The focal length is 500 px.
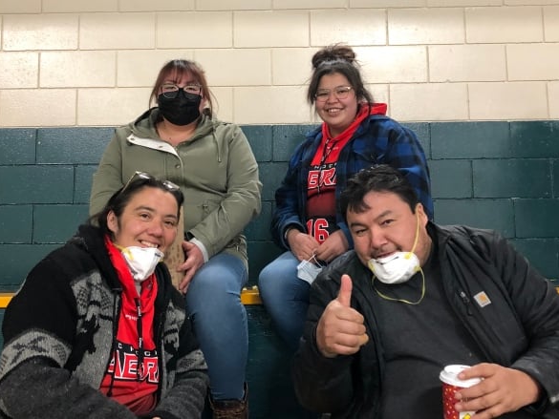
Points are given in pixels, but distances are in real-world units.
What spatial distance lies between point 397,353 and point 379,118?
1017 millimetres

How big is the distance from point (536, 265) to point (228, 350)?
1.94 metres

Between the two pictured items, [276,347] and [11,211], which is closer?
[276,347]

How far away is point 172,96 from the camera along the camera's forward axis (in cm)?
198

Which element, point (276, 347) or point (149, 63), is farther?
point (149, 63)

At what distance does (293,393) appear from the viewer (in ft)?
6.14

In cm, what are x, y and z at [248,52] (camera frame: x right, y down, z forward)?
(-18, -90, 289)

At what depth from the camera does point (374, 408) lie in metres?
1.26

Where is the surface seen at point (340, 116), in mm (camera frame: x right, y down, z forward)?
(242, -367, 1996)

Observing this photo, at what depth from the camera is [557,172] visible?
2.76 m

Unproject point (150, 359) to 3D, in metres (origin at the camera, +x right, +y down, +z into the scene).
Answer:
(-0.33, 0.38, 1.29)

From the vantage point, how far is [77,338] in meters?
1.19

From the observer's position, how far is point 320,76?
2028 mm

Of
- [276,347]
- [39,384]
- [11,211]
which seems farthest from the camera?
[11,211]

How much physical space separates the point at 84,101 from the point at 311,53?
132cm

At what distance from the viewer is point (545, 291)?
129cm

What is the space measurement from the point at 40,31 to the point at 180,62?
4.53 ft

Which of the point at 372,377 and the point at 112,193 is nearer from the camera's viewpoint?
the point at 372,377

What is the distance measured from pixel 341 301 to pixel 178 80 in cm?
123

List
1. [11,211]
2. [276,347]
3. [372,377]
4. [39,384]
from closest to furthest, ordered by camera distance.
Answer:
[39,384]
[372,377]
[276,347]
[11,211]

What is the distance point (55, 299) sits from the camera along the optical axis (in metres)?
1.16

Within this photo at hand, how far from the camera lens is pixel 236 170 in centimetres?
204

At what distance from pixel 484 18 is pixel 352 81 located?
4.55 ft
